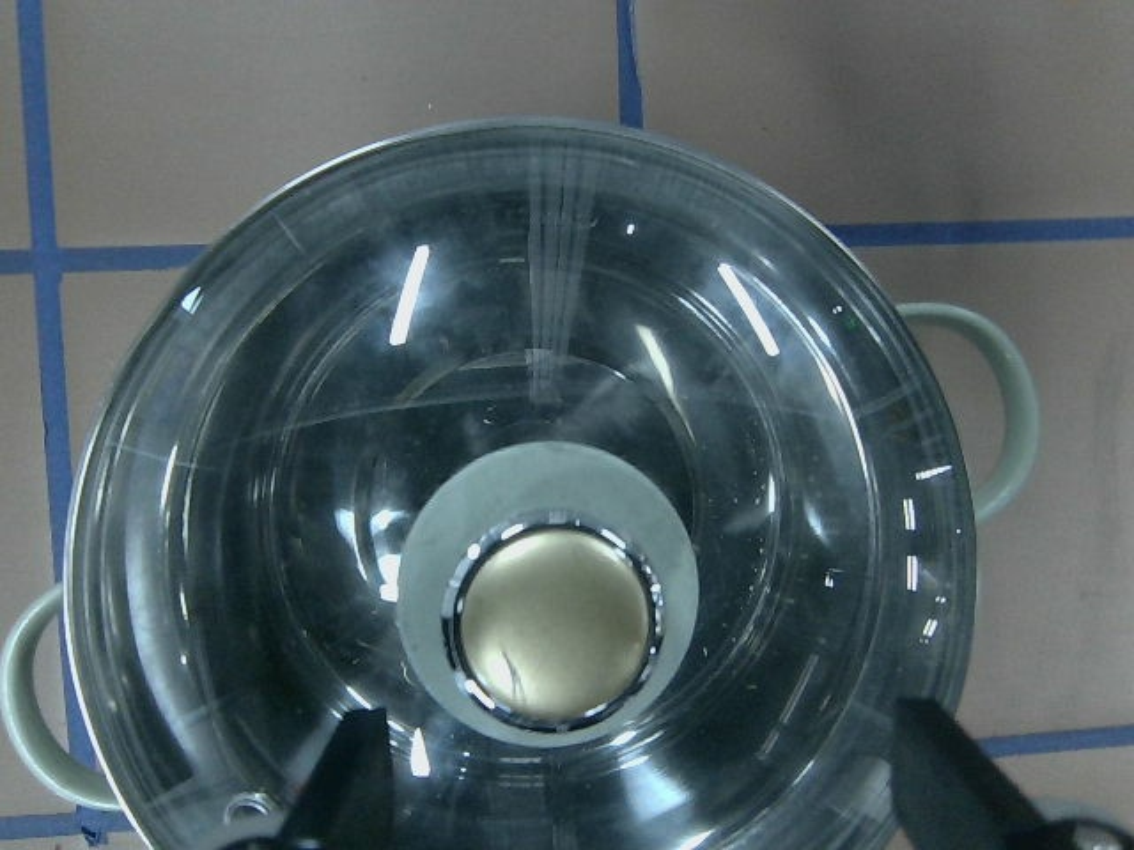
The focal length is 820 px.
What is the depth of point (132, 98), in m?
0.33
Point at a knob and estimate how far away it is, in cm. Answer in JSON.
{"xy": [553, 618], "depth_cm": 16.0}
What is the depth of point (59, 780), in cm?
22.5
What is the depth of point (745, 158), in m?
0.35
